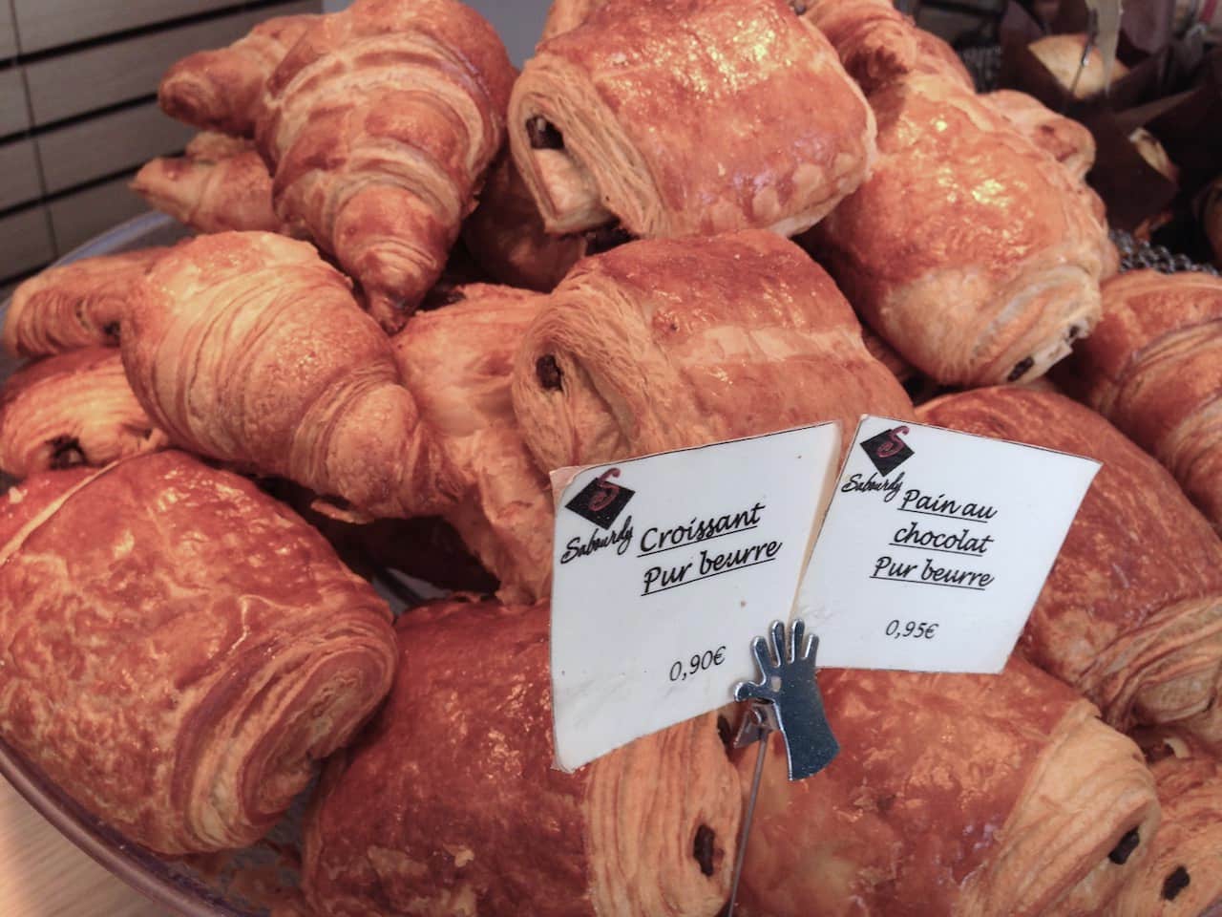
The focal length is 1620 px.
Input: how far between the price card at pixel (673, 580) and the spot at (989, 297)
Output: approximately 25.3 cm
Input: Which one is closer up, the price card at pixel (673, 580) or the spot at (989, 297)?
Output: the price card at pixel (673, 580)
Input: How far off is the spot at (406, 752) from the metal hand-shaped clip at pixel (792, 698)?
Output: approximately 13.3 cm
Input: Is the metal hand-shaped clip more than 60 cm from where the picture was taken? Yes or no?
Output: no
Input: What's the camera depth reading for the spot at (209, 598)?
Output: approximately 49.1 cm
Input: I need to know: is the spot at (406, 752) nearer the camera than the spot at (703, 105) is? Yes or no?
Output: yes
